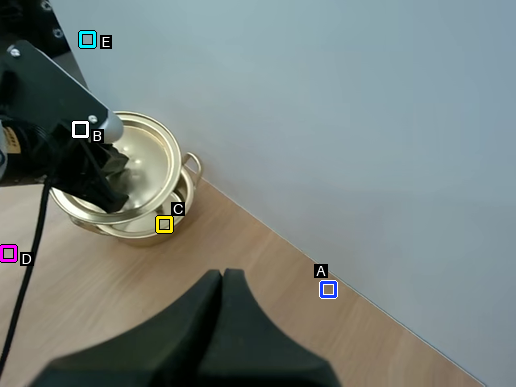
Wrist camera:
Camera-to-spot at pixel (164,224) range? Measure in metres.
0.472 m
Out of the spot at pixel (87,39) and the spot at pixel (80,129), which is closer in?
The spot at pixel (80,129)
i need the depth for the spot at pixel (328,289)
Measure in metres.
0.515 m
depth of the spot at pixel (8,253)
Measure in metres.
0.494 m
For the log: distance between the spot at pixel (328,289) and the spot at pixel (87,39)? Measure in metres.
0.619 m
